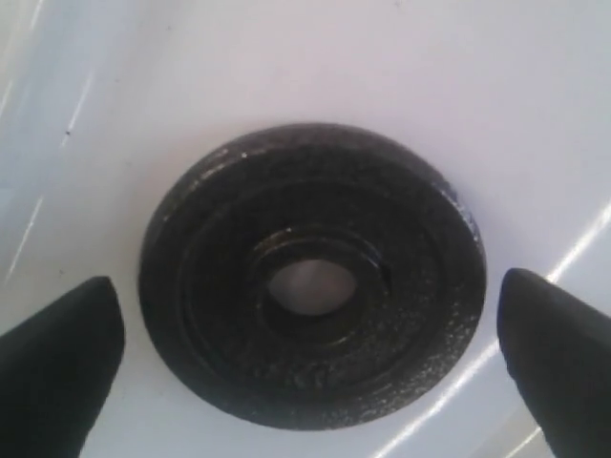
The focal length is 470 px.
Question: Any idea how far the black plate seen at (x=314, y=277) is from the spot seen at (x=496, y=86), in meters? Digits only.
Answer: 0.072

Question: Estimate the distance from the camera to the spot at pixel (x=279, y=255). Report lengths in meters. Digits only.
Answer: 0.119

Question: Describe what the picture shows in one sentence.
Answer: A black ring-shaped object with a hole in its center lies on a pale, shiny surface, with dark gripper fingers at the left and right edges.

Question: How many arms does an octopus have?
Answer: An octopus has eight arms.

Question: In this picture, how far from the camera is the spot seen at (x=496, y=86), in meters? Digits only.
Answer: 0.127

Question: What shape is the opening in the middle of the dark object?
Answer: The opening is round.

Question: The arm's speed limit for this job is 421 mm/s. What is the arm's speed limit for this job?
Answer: 421 mm/s

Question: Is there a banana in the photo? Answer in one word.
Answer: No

